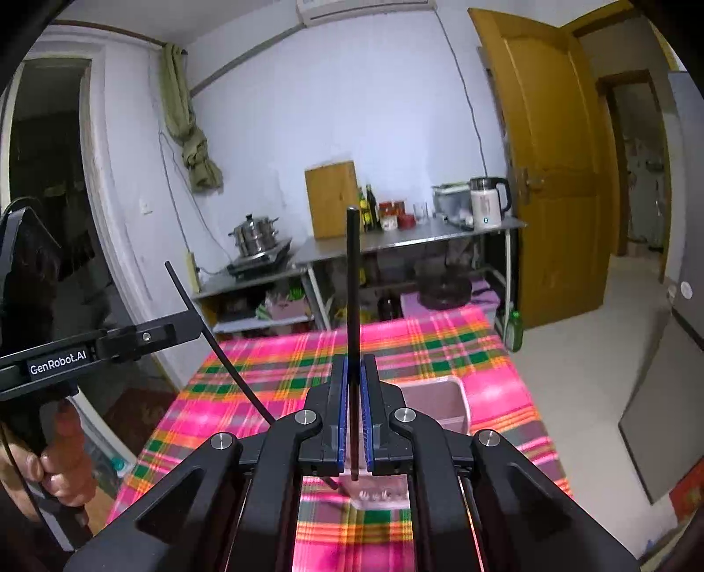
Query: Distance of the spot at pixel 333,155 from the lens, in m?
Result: 1.481 m
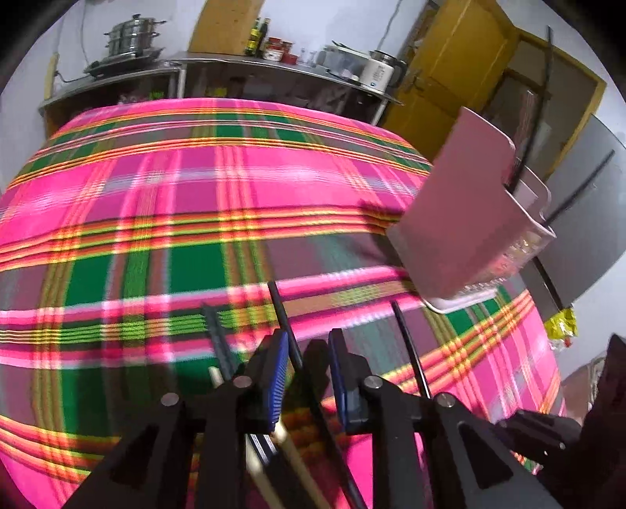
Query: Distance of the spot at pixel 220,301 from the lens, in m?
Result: 0.130 m
